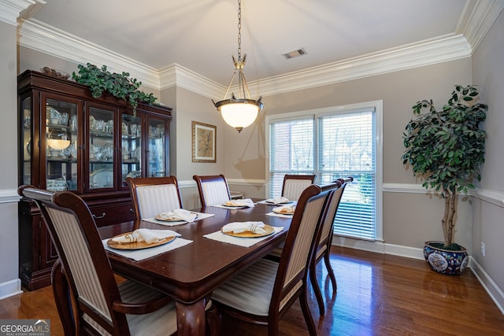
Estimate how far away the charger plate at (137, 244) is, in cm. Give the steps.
Edge pixels: (108, 240), (173, 240)
True size ≈ 32.5 cm
Size in the image = 173 - 108 = 65 px
Focal length ≈ 240 px
Depth = focal length × true size / size in the image = 240 × 32.5 / 65 = 120.0 cm
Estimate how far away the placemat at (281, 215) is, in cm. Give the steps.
Edge pixels: (266, 213), (292, 216)
True size ≈ 22.5 cm
Size in the image = √((292 - 266)² + (216 - 213)²) = 26 px
Depth = focal length × true size / size in the image = 240 × 22.5 / 26 = 207.7 cm
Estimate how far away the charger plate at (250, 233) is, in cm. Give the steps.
Edge pixels: (222, 233), (274, 229)
True size ≈ 30.2 cm
Size in the image = √((274 - 222)² + (233 - 229)²) = 52 px
Depth = focal length × true size / size in the image = 240 × 30.2 / 52 = 139.4 cm
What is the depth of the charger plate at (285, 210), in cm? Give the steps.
Edge pixels: (272, 209), (295, 209)
True size ≈ 19.5 cm
Size in the image = 295 - 272 = 23 px
Depth = focal length × true size / size in the image = 240 × 19.5 / 23 = 203.5 cm
